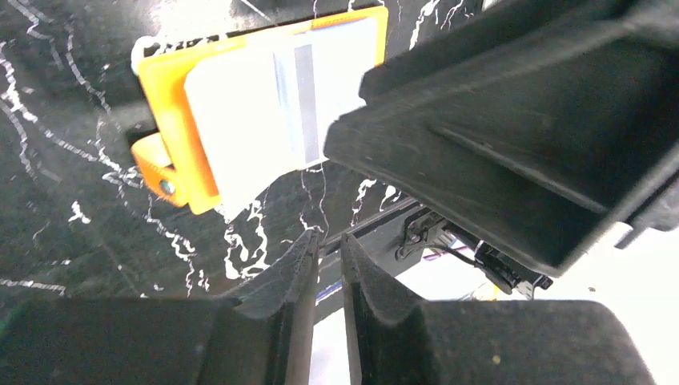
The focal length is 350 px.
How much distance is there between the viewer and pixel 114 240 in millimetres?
217

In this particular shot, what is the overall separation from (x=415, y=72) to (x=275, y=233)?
7.86 inches

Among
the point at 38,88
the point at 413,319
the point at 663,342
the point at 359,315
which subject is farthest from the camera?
the point at 663,342

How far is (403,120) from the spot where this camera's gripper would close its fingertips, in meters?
0.068

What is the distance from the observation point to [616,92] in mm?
76

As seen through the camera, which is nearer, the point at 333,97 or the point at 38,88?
the point at 38,88

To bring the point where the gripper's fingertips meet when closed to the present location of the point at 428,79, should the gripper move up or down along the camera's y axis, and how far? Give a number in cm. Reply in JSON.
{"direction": "up", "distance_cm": 4.9}

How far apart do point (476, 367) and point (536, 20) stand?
0.128 m

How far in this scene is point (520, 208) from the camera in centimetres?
9.8

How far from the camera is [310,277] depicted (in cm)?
10.1

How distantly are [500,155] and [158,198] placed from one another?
20.1 centimetres

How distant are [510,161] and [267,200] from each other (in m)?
0.209

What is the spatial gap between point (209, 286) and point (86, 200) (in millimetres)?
128

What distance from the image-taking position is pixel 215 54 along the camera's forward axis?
184 millimetres

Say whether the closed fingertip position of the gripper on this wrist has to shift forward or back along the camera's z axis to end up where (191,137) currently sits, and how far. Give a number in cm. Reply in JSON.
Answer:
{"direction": "forward", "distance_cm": 4.9}

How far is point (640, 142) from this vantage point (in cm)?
7.5

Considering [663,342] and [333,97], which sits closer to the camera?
[333,97]

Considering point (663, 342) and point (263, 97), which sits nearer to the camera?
point (263, 97)

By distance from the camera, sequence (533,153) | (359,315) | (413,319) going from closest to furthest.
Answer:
(413,319) → (359,315) → (533,153)

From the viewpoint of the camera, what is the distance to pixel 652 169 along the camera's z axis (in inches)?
2.79

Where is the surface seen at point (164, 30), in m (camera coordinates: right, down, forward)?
(-0.083, -0.081, 0.168)

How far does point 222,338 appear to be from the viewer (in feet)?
0.122

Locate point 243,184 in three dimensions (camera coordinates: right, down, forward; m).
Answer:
(-0.060, -0.008, 0.232)

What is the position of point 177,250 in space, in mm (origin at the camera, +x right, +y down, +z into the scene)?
(-113, 40, 250)

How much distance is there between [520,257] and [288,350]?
0.069 metres

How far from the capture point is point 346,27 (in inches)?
8.34

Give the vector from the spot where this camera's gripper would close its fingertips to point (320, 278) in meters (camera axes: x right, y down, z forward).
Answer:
(-0.012, 0.076, 0.245)
